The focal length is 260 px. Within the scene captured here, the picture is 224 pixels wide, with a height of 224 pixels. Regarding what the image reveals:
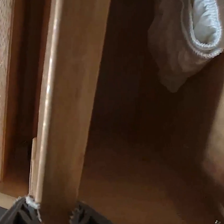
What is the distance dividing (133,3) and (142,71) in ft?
0.392

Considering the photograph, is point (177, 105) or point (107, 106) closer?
point (177, 105)

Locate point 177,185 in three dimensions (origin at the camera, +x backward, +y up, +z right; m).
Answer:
(-0.276, -0.077, 0.071)

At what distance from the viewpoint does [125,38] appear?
0.474 metres

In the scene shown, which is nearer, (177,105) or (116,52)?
(177,105)

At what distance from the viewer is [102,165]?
30.2 centimetres

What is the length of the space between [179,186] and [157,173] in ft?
0.109

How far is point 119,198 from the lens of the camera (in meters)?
0.230

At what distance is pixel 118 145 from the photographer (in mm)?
389

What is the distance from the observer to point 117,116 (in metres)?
0.500

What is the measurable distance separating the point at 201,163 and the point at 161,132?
115 millimetres

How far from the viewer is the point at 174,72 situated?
0.996ft

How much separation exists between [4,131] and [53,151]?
11.8 centimetres

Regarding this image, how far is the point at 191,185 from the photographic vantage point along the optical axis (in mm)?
278

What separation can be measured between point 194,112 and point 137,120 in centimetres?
18.8

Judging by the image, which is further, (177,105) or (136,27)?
(136,27)

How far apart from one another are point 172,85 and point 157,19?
8.9cm

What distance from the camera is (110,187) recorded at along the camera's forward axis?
0.247 m

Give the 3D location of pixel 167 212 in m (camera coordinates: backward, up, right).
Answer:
(-0.221, -0.086, 0.050)

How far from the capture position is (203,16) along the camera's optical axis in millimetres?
225

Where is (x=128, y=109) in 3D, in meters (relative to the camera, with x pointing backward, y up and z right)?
(-0.499, 0.006, 0.034)
